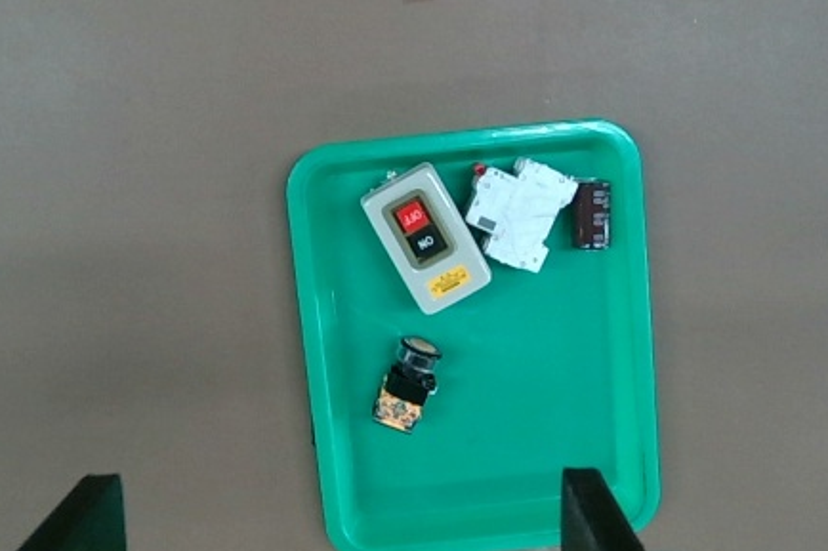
### how far forward along the gripper's pointing direction is the green tray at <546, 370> relative to the finger tips
(A) 76.1 centimetres (B) 41.3 centimetres
(B) 41.3 centimetres

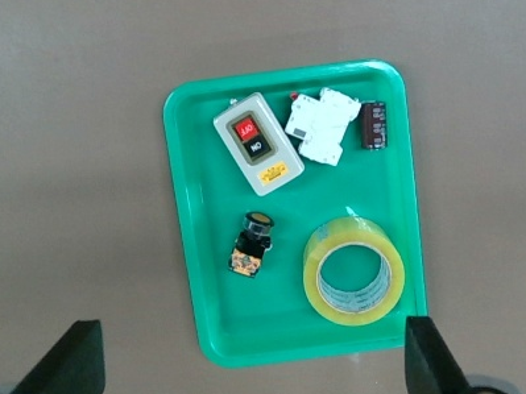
### how far forward along the gripper's pointing direction is the tape at <356, 307> relative to the finger tips
(A) 38.8 centimetres (B) 21.0 centimetres (C) 6.2 centimetres (D) 11.4 centimetres
(A) 38.8 centimetres

